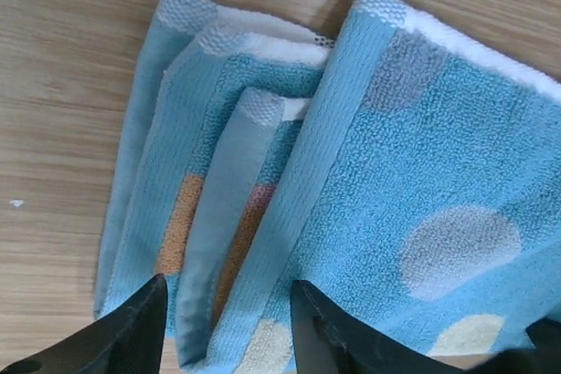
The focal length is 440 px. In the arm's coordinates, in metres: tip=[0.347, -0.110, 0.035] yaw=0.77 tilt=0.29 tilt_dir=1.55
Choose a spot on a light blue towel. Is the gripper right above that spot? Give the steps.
Light blue towel: at (433, 201)
Going straight down, the gripper lands at: (232, 282)
Error right in the picture ≈ 0.073 m
Error up in the picture ≈ 0.021 m
Picture right, in the arm's axes = (cos(yaw), sin(yaw)) = (cos(0.77), sin(0.77)) = (0.718, 0.696)
Picture up, in the arm's axes = (-sin(yaw), cos(yaw)) = (-0.696, 0.718)
Move = error right · picture right + error up · picture up = 0.073 · (0.718, 0.696) + 0.021 · (-0.696, 0.718) = (0.038, 0.066) m
Target = tip + move = (0.347, -0.110) + (0.038, 0.066) = (0.385, -0.044) m
Distance to move = √(0.038² + 0.066²) = 0.076 m
Lined up (within 0.02 m)? 0.076 ≥ 0.02, so no
